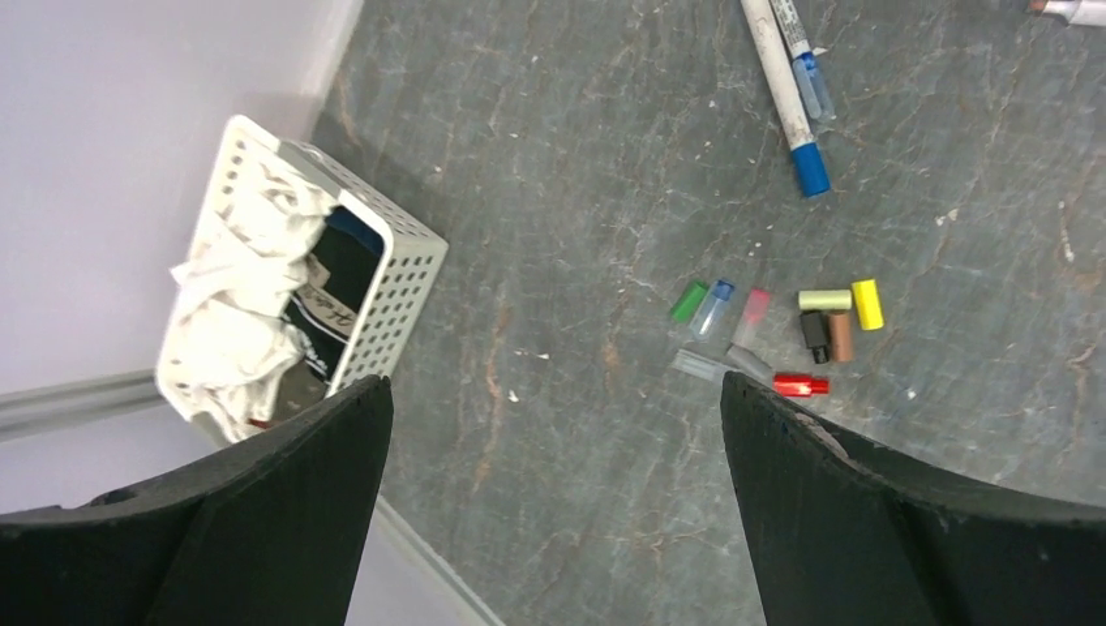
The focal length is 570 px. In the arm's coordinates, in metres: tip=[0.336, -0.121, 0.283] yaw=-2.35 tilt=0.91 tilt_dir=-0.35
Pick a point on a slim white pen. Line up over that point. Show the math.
Slim white pen: at (777, 72)
Spot straight below the gripper: (741, 314)
Error right in the picture ≈ 0.022 m
Error up in the picture ≈ 0.154 m
Picture right, in the arm's axes = (cos(yaw), sin(yaw)) = (cos(-2.35), sin(-2.35)) = (-0.703, -0.711)
Picture up, in the arm's axes = (-sin(yaw), cos(yaw)) = (0.711, -0.703)
Move = error right * picture right + error up * picture up = 0.022 * (-0.703, -0.711) + 0.154 * (0.711, -0.703) = (0.094, -0.124) m
Target = tip + move = (0.336, -0.121) + (0.094, -0.124) = (0.430, -0.245) m
Length of the move = sqrt(0.094^2 + (-0.124)^2) = 0.156 m
Lined up already (within 0.02 m)? 0.156 >= 0.02, so no
